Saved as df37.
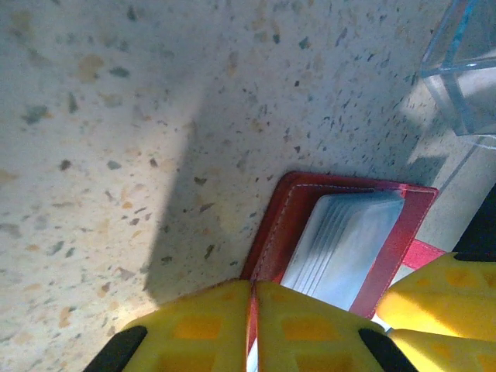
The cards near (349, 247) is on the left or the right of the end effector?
Right!
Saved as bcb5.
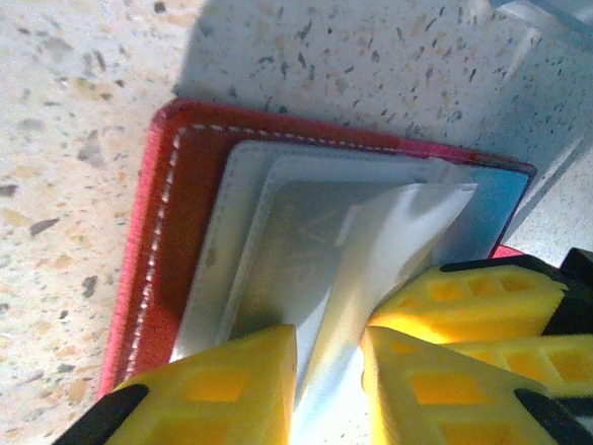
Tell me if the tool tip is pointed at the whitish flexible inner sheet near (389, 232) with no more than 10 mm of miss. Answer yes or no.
No
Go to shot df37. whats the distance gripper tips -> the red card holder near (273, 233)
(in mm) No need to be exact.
About 22 mm from the red card holder near (273, 233).
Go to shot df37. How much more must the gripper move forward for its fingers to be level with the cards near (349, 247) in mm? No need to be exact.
The cards near (349, 247): 24 mm.
